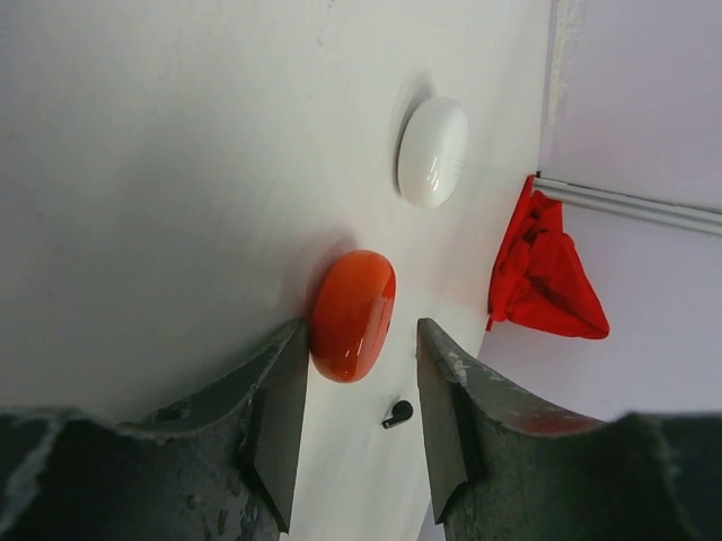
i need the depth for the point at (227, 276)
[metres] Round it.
About 0.11 m from the camera.
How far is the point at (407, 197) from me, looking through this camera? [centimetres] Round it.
I'd say 20 cm.
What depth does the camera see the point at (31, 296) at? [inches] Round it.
It's roughly 3 in from the lens.
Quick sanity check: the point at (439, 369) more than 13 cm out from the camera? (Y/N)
N
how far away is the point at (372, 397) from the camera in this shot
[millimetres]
I'd say 256 mm.
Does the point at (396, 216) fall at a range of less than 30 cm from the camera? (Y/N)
Y
